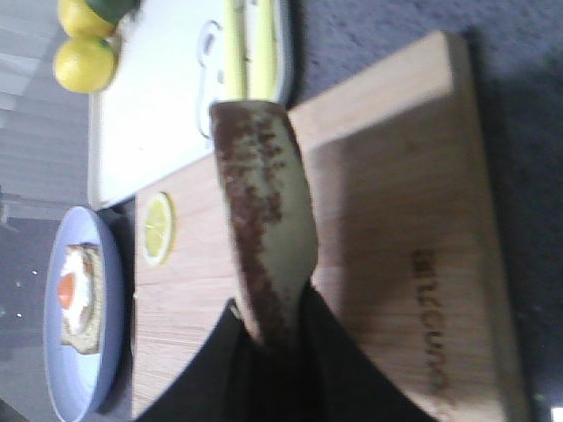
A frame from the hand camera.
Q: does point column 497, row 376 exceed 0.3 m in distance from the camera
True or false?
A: false
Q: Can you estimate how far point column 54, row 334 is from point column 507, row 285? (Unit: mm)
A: 564 mm
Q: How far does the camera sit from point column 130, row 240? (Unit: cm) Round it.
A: 49 cm
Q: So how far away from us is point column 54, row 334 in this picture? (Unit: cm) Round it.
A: 61 cm
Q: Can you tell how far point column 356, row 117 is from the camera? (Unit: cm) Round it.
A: 24 cm
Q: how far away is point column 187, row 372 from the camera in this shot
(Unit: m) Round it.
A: 0.08 m
